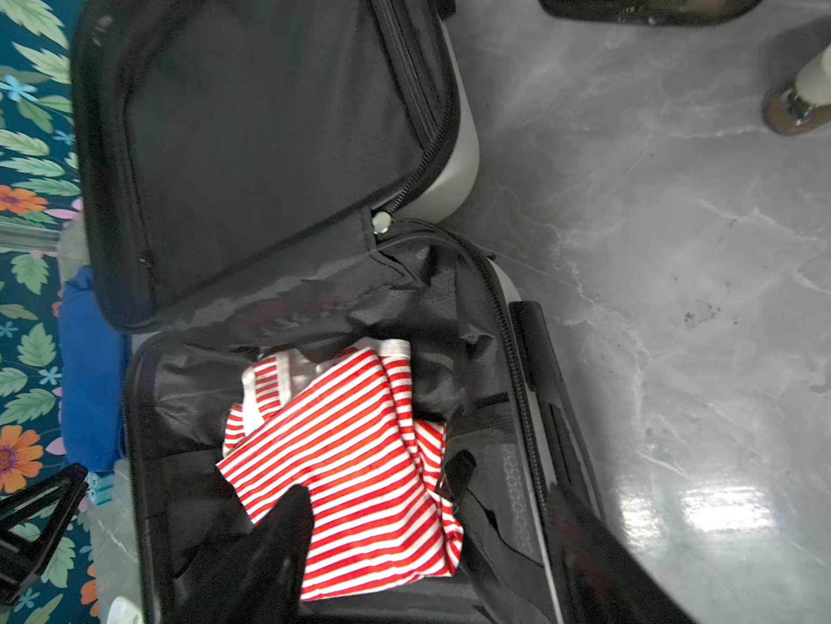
TCP aim correction toward the luggage at x=273, y=124: Left 11.6 centimetres / up 8.1 centimetres.
end effector lateral offset to the red-and-white striped cloth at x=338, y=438: Left 6.7 centimetres.
